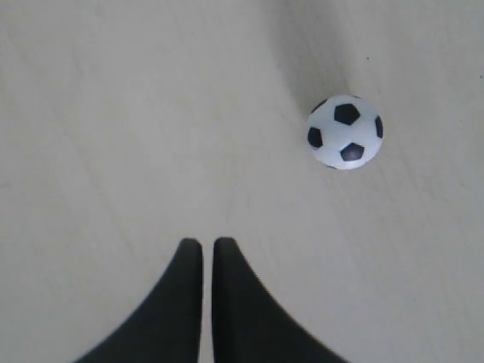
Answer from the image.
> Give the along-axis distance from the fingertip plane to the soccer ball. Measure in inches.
3.0 in.
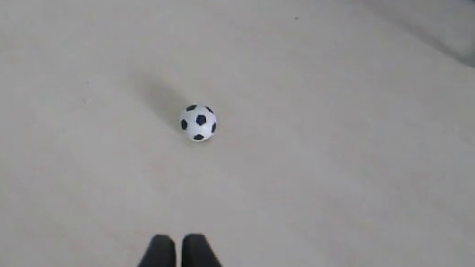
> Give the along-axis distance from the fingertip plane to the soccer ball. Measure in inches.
11.7 in.
